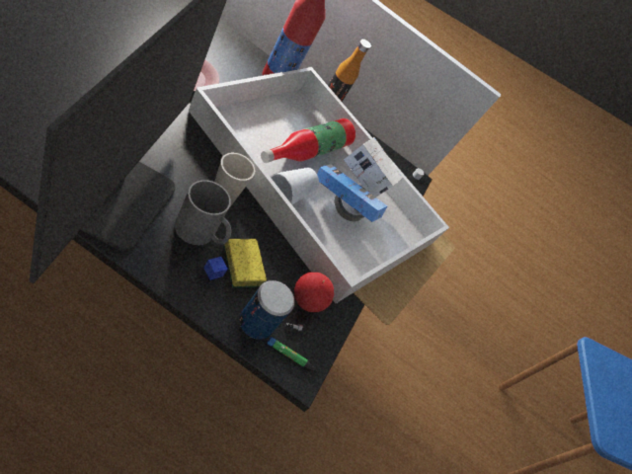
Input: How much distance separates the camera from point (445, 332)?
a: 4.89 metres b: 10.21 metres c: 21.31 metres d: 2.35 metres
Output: d: 2.35 metres
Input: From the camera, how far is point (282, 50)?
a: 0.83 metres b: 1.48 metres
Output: b: 1.48 metres
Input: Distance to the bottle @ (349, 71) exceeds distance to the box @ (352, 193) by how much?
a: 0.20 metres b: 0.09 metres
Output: a: 0.20 metres
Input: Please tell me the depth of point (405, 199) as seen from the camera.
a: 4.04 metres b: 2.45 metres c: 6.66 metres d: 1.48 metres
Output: d: 1.48 metres
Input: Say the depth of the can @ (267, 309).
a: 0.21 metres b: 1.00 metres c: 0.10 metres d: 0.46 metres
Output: b: 1.00 metres
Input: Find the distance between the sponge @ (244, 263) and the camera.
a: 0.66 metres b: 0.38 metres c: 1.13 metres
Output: c: 1.13 metres
